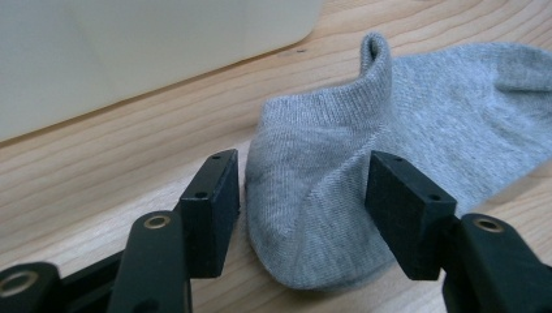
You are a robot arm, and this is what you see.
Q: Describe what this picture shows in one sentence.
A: A grey sock lies on a light wooden surface between the two black jaws of a gripper, with part of a smooth white object at the upper left.
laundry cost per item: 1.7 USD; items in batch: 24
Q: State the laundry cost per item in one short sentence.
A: The laundry cost per item is 1.7 USD.
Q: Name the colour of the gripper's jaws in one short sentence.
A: The gripper's jaws are black.
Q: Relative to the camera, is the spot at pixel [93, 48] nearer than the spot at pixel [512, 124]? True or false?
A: true
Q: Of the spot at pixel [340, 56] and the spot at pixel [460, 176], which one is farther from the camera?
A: spot at pixel [340, 56]
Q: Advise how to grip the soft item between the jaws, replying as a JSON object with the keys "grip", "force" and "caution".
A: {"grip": "close both jaws around the bunched fabric", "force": "gentle but firm enough that the fabric doesn't slip", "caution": "lift slowly so the loose end doesn't snag"}
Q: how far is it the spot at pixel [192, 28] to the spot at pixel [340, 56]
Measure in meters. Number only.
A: 0.083
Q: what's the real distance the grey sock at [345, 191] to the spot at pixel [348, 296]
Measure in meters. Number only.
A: 0.034
